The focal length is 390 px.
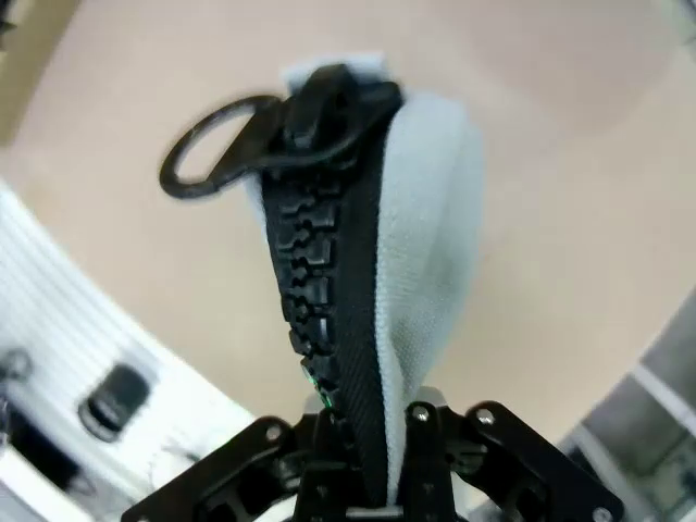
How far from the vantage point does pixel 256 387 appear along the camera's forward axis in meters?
0.360

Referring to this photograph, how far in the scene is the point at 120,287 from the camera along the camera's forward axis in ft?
1.109

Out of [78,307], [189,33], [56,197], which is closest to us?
[189,33]

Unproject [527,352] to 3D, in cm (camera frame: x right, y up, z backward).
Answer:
(17.1, -8.0, -34.6)

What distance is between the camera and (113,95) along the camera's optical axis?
0.290 meters

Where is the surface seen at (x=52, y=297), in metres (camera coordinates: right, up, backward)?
(-0.463, -0.044, -0.497)

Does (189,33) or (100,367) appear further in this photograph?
(100,367)

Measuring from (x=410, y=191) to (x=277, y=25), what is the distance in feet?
0.891

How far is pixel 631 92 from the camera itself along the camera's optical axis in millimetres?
275

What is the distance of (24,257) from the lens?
481 millimetres

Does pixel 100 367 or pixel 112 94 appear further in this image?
pixel 100 367

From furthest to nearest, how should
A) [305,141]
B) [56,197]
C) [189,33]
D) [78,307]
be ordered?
[78,307] > [56,197] > [189,33] > [305,141]

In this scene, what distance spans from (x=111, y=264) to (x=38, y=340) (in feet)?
1.237

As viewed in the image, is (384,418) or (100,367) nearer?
(384,418)

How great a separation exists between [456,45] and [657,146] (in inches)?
8.68

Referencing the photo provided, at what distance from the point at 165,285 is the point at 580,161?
0.387m

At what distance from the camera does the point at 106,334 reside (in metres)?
0.509

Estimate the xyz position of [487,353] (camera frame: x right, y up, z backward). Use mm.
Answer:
(129, -78, -346)

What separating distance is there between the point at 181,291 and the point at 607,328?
41.5 centimetres

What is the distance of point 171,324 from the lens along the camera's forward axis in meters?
0.346

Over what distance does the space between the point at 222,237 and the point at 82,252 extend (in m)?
0.157

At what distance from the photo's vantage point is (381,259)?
0.080 metres

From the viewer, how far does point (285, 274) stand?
0.273 feet
